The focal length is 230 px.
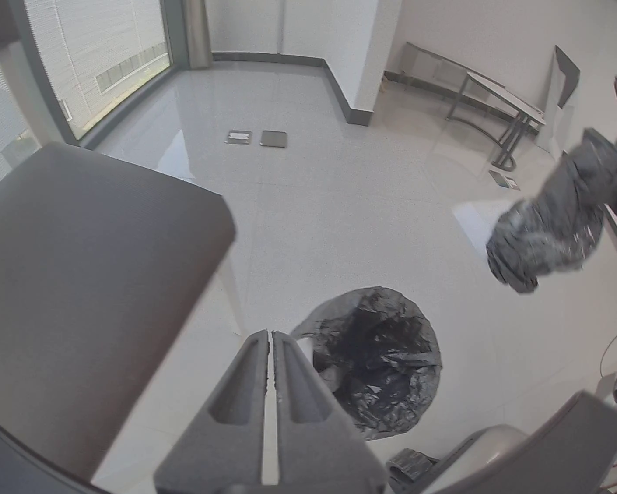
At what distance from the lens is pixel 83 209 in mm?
137

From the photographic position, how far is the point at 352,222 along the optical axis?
2.598ft

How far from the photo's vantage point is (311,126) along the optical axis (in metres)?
1.109

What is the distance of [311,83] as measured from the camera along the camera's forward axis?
4.999 ft

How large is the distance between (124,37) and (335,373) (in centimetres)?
192.5

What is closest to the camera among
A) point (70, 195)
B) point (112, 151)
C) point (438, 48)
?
point (70, 195)

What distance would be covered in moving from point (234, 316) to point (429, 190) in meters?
0.996

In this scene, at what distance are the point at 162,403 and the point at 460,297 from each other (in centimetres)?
90.1

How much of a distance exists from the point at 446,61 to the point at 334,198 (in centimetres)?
205.3

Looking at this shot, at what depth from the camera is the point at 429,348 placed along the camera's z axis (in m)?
0.361

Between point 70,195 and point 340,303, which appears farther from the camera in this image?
point 340,303

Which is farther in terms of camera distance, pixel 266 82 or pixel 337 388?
pixel 266 82

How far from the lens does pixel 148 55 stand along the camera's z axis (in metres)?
1.026

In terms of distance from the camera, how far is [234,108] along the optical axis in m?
1.107

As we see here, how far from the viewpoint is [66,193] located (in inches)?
5.51

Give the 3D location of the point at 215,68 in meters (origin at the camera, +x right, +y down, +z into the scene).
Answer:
(-0.765, -1.577, 1.509)

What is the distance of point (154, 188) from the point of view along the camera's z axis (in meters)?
0.166

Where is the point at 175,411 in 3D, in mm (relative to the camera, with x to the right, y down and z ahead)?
(-275, 382, 395)

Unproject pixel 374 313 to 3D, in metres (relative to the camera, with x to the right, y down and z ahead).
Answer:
(0.120, 0.120, 0.407)

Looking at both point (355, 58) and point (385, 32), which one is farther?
point (355, 58)

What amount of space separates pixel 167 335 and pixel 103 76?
154.3 centimetres

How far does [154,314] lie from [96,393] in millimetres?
62

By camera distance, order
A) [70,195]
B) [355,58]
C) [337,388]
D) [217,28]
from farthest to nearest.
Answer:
[217,28] → [355,58] → [337,388] → [70,195]
